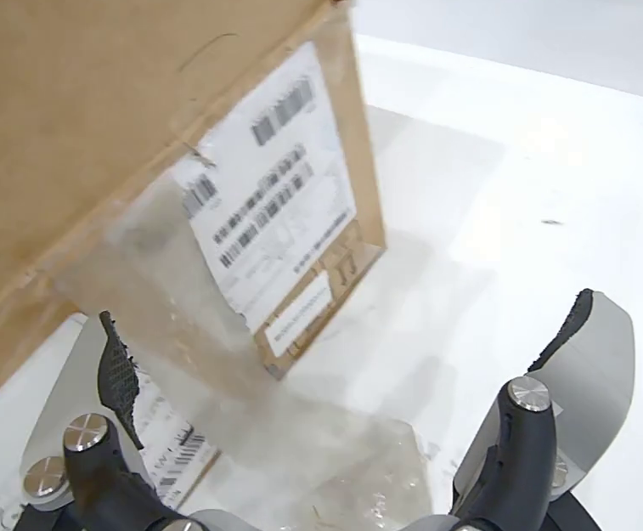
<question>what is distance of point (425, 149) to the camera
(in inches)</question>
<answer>about 12.6 inches</answer>
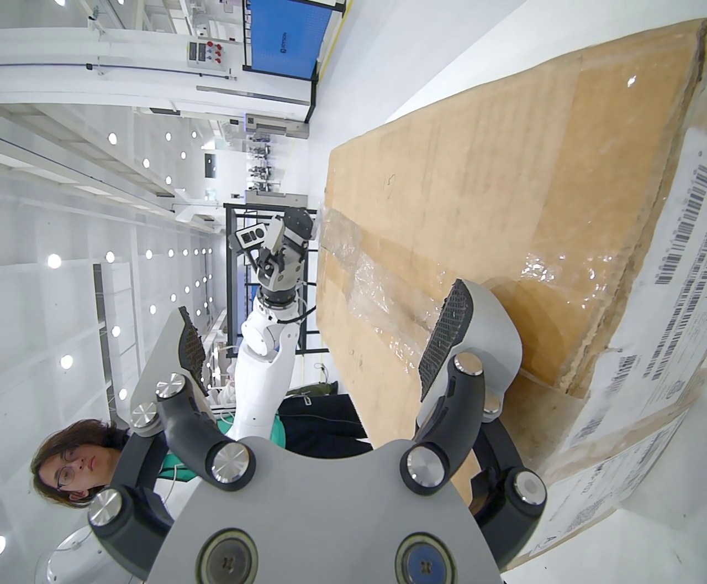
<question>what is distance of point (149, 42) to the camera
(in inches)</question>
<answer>about 122.2 inches</answer>
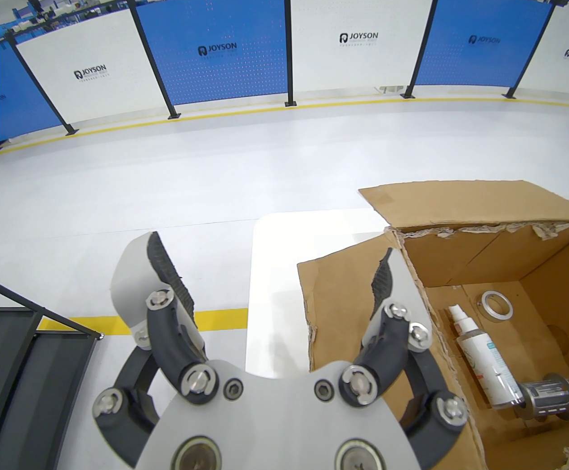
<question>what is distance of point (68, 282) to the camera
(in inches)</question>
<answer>about 44.2 inches</answer>
